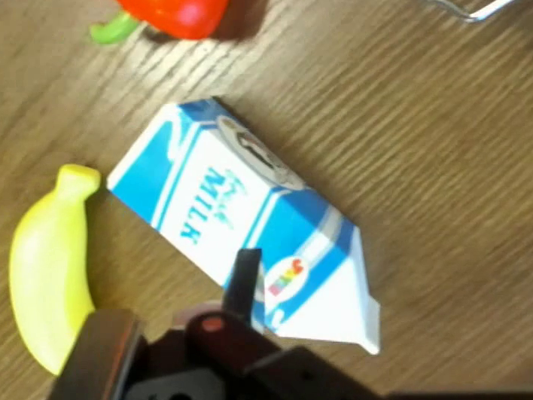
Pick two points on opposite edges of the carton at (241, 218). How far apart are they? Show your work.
Real size ≈ 11.1 cm
Opposite edges: (143, 130), (380, 342)
Apparent size = √((380 − 143)² + (342 − 130)²) = 318 px
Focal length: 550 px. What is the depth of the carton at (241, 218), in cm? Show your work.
Distance = focal length × real size ÷ apparent size = 550 × 11.1 ÷ 318 = 19.2 cm
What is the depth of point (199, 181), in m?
0.18
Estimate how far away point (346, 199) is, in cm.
22.0
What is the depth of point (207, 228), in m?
0.18
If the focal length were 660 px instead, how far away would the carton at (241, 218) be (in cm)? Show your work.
Distance = focal length × real size ÷ apparent size = 660 × 11.1 ÷ 318 = 23.0 cm
